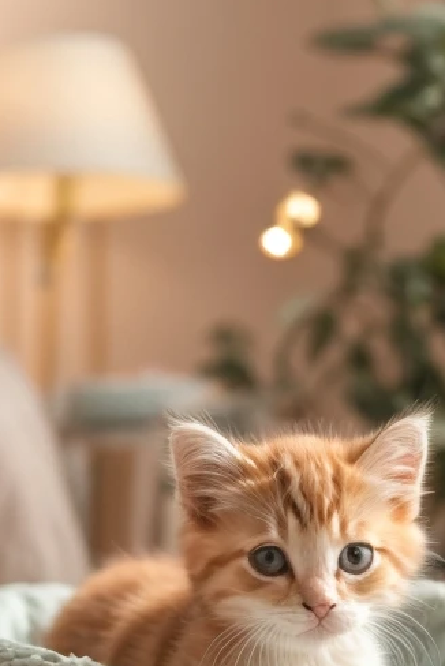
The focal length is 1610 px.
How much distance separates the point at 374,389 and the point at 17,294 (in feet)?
3.64

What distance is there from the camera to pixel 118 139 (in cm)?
293

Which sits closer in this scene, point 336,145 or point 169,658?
point 169,658

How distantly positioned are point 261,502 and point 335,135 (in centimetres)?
213

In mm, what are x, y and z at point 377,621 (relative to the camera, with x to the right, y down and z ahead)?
(136, 254, 1408)

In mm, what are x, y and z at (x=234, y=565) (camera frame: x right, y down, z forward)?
(10, 193, 1327)

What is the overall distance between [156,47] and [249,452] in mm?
2174

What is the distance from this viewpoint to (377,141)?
3295 mm

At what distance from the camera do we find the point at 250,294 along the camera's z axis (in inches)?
135

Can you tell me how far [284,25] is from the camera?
3473mm

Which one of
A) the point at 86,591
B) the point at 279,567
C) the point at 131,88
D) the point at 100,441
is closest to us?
the point at 279,567

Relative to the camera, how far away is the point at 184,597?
1477 millimetres

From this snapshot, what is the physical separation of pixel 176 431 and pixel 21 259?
81.3 inches

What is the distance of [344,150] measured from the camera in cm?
334

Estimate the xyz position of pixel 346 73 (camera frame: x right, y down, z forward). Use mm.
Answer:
(261, -548, 3437)

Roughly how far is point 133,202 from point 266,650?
77.6 inches

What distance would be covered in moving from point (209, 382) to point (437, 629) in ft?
4.84

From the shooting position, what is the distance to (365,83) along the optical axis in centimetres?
338

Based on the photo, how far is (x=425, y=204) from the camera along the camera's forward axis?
3.13 m

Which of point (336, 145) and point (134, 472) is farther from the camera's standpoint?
point (336, 145)

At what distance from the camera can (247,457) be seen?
1357 mm

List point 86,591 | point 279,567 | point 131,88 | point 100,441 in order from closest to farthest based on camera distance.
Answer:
point 279,567 < point 86,591 < point 100,441 < point 131,88
